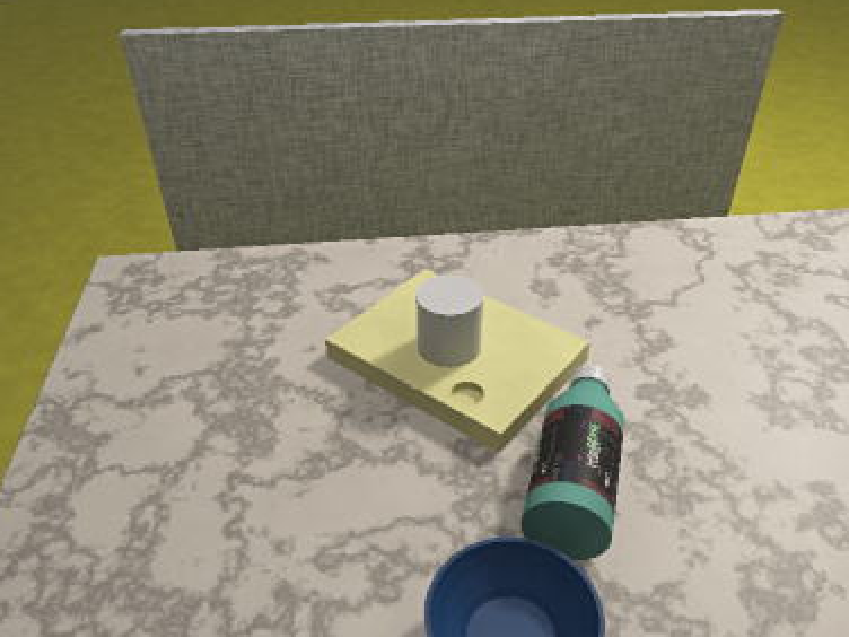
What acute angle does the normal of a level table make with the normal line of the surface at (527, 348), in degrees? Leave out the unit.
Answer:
0
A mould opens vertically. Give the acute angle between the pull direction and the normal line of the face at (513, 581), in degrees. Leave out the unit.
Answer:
46
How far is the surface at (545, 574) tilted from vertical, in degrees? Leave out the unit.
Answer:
40
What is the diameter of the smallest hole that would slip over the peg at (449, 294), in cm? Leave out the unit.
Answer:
5
